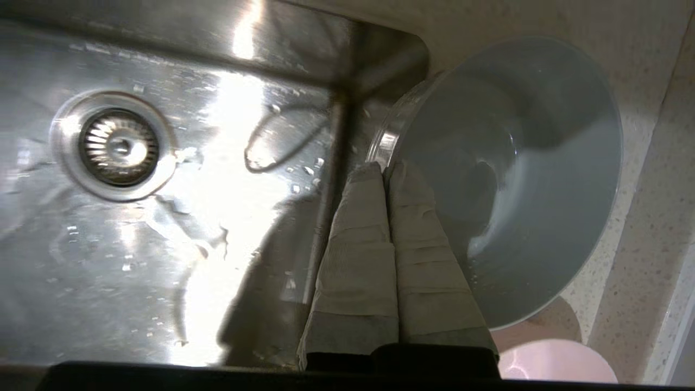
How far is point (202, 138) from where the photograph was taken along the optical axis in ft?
1.282

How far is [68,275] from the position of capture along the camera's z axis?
15.35 inches

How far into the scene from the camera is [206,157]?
1.295 ft

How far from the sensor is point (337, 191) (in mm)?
416

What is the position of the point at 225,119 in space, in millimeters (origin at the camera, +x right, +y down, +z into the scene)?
(-139, -87, 391)

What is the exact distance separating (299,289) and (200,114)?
0.234 metres

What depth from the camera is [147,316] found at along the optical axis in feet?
1.345

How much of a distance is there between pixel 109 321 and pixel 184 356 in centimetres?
9.6

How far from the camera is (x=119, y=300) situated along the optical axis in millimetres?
402

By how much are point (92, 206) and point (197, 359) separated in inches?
8.61

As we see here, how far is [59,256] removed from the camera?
0.386 metres

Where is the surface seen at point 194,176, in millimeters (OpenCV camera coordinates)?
(-176, -23, 396)

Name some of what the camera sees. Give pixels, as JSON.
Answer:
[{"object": "pale pink bowl", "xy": [559, 360]}, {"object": "pale grey-blue bowl", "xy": [532, 179]}, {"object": "counter", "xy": [640, 260]}]

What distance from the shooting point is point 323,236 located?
1.385ft
